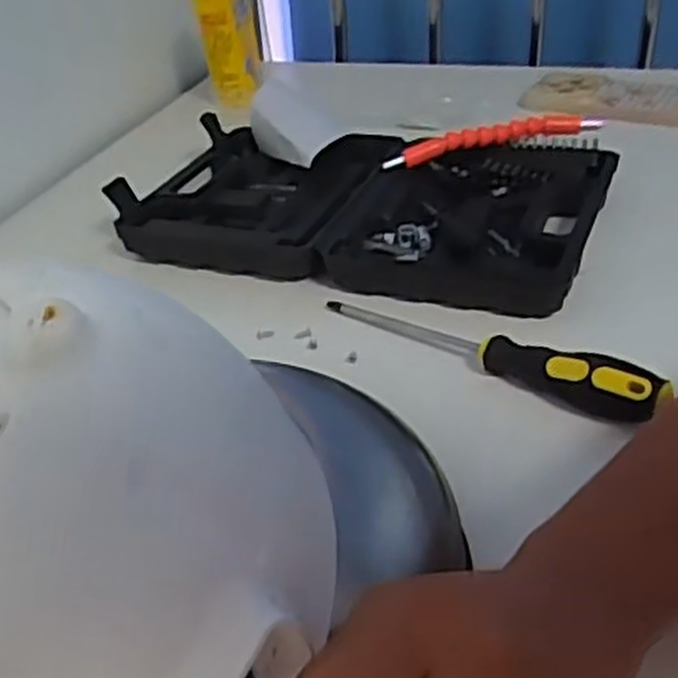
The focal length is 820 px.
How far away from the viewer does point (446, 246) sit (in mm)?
598

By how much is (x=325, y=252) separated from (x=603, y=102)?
1.268 ft

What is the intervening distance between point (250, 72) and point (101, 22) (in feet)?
0.55

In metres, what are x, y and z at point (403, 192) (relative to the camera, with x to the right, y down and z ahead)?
(0.049, -0.112, 0.664)

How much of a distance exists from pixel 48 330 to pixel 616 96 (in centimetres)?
72.4

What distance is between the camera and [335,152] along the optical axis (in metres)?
0.73

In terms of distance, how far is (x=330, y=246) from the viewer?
58.2 centimetres

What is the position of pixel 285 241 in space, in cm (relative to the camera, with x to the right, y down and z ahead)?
(-3.9, -6.7, 59.6)

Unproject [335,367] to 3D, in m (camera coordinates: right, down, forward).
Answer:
(-0.003, 0.019, 0.511)

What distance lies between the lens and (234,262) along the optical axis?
1.977ft

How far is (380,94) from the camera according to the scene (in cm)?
90.2

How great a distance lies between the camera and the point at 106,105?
1.00 meters

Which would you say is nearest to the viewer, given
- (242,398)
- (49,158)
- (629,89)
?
(242,398)

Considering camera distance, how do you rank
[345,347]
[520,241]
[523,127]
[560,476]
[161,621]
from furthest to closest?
[523,127]
[520,241]
[345,347]
[560,476]
[161,621]

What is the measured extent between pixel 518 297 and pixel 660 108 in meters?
0.38

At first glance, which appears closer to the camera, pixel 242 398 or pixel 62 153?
pixel 242 398

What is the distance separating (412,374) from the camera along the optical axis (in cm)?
50.4

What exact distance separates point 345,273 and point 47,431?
14.79 inches

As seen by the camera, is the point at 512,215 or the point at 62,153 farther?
the point at 62,153

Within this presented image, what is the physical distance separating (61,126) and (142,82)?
0.362 feet

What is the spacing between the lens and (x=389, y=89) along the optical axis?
0.91 metres

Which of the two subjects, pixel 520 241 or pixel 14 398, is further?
pixel 520 241

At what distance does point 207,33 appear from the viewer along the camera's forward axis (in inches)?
35.10
